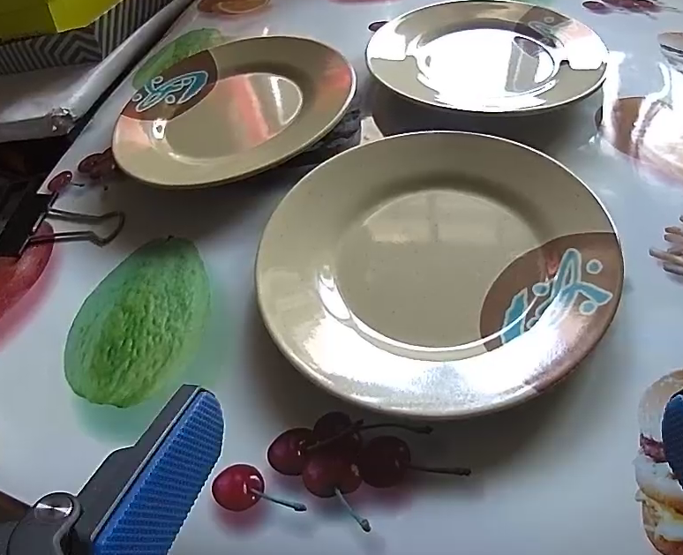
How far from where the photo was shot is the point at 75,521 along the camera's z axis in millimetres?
72

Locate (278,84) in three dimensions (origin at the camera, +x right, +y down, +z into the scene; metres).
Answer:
(-0.042, -0.118, 0.321)

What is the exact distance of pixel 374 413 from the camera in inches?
7.40

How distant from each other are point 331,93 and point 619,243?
17.9 centimetres

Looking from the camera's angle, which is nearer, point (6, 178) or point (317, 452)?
point (317, 452)

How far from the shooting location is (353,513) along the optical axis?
0.166 metres

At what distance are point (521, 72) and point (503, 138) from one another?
7.6 cm

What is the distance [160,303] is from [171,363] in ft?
0.111

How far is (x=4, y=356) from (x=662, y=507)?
0.943 feet

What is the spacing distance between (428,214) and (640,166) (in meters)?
0.115

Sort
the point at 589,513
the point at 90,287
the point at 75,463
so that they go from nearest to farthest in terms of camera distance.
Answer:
the point at 589,513
the point at 75,463
the point at 90,287

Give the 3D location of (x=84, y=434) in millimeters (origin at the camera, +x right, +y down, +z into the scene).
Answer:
(-108, 65, 200)

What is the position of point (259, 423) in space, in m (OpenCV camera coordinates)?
(-0.031, 0.053, 0.193)

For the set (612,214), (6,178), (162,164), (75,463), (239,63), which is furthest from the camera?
(6,178)

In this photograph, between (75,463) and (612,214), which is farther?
(612,214)

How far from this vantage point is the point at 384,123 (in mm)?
291

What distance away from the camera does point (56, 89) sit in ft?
1.335

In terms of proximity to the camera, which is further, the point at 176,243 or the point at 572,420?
the point at 176,243

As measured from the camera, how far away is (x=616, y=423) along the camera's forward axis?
0.166 m

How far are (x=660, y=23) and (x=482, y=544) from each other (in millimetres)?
397

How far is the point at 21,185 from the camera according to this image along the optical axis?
2.255 ft

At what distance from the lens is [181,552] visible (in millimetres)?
165

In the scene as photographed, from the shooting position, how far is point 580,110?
275mm
